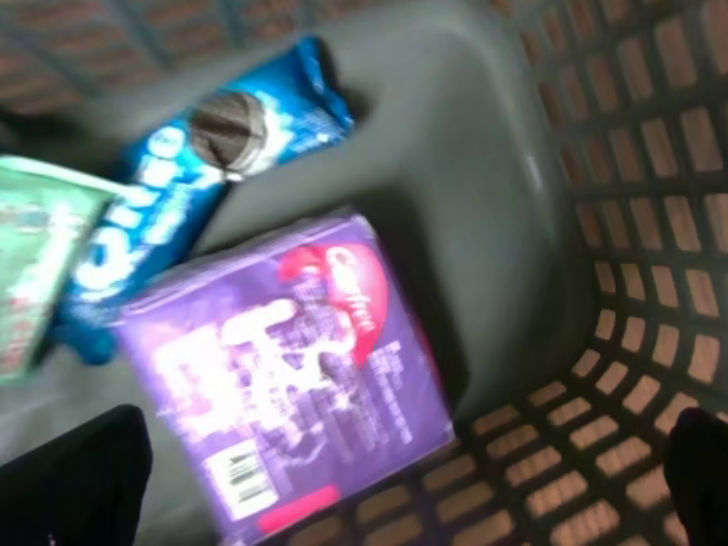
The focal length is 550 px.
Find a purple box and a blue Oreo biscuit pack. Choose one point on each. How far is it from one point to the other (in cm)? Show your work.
Purple box: at (271, 338), depth ≈ 24.0 cm
Blue Oreo biscuit pack: at (274, 116), depth ≈ 26.3 cm
Gap across the image ≈ 10.3 cm
Depth gap = 26.3 − 24.0 = 2.3 cm
Distance = √(gap across the image² + depth gap²) = √(10.3² + 2.3²) = 10.6 cm
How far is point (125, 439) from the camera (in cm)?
8.9
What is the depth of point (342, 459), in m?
0.250
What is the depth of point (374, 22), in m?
0.286
